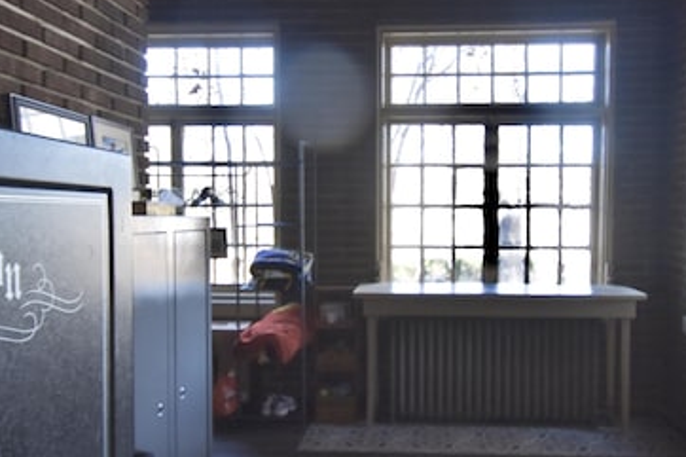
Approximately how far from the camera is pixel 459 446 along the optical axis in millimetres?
3691

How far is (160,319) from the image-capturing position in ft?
7.69

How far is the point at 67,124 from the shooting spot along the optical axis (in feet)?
7.66

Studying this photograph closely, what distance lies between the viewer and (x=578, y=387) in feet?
13.2

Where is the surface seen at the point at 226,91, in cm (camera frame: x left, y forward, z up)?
(87, 459, 104)

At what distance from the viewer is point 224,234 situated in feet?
11.1

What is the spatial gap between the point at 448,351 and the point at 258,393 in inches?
54.9

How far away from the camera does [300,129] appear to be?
440 cm

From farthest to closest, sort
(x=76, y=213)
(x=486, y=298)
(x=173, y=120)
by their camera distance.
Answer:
(x=173, y=120) → (x=486, y=298) → (x=76, y=213)

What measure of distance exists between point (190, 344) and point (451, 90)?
8.93 ft

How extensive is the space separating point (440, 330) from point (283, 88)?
6.84 feet

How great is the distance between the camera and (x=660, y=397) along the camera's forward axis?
413cm

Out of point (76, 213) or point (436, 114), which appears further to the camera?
point (436, 114)

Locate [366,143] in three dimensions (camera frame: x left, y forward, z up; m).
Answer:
(-0.18, 4.33, 0.63)

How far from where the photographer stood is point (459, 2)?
4.16 meters

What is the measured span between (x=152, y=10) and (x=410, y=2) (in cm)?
189

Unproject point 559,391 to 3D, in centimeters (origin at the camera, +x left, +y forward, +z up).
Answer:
(-151, 403, -112)

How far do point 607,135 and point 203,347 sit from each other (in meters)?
3.12

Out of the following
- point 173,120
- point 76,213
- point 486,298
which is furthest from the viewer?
point 173,120

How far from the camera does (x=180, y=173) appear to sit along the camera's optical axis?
15.3 ft

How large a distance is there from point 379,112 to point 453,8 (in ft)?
2.99
